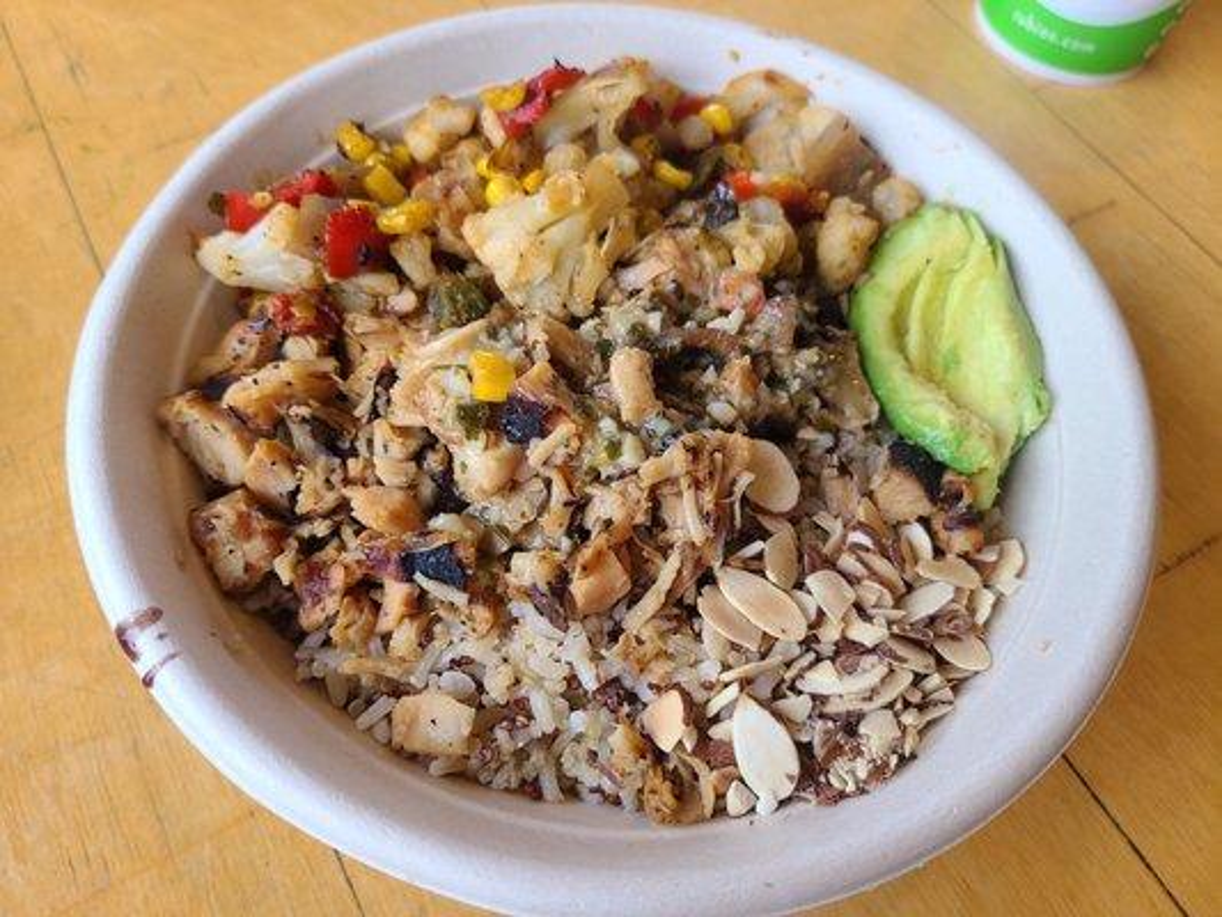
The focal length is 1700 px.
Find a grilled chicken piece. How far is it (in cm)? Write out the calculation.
Pixel: (280, 390)
Edge pixels: (225, 406), (335, 367)
Apparent size = √((335 − 225)² + (406 − 367)²) = 117 px
Physical size ≈ 2.3 cm
Distance from the camera = focal length × physical size ÷ apparent size = 1700 × 2.3 ÷ 117 = 33.4 cm
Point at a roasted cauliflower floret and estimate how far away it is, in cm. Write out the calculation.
Pixel: (551, 241)
Edge pixels: (500, 287), (620, 182)
Apparent size = √((620 − 500)² + (287 − 182)²) = 159 px
Physical size ≈ 3.2 cm
Distance from the camera = focal length × physical size ÷ apparent size = 1700 × 3.2 ÷ 159 = 34.2 cm
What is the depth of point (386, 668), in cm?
32.7
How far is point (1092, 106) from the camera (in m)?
0.451
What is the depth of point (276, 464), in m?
0.335
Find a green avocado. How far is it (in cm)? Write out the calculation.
Pixel: (950, 345)
Edge pixels: (913, 214), (996, 496)
Apparent size = √((996 − 913)² + (496 − 214)²) = 294 px
Physical size ≈ 6.2 cm
Distance from the camera = focal length × physical size ÷ apparent size = 1700 × 6.2 ÷ 294 = 35.9 cm
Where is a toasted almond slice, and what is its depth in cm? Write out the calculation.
Pixel: (764, 750)
Edge pixels: (741, 698), (782, 798)
Apparent size = √((782 − 741)² + (798 − 698)²) = 108 px
Physical size ≈ 2.0 cm
Distance from the camera = focal length × physical size ÷ apparent size = 1700 × 2.0 ÷ 108 = 31.5 cm
